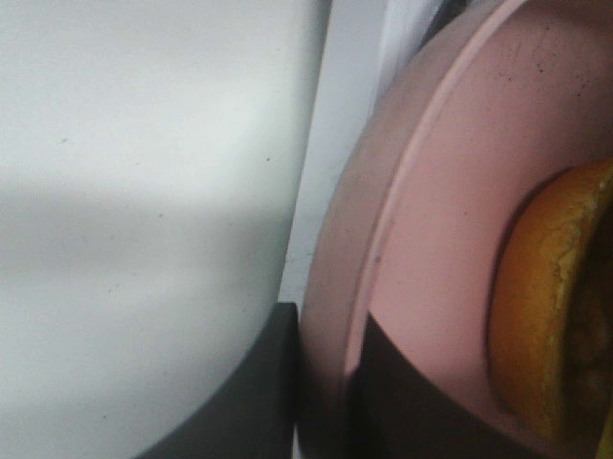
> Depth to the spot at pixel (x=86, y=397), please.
Approx. 152 millimetres.
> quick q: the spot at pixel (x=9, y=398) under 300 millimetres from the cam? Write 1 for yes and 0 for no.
1
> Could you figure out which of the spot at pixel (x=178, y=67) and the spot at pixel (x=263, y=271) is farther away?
The spot at pixel (x=263, y=271).
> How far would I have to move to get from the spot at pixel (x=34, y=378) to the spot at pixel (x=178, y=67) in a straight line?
Approx. 104 millimetres.
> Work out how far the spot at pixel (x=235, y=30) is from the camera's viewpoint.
Approx. 161 millimetres.
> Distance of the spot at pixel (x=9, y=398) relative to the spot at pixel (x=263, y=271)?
Approx. 89 millimetres.
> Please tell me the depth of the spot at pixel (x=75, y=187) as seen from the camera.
Approx. 142 millimetres.
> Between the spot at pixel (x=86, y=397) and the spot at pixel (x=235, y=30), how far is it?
Approx. 128 millimetres.
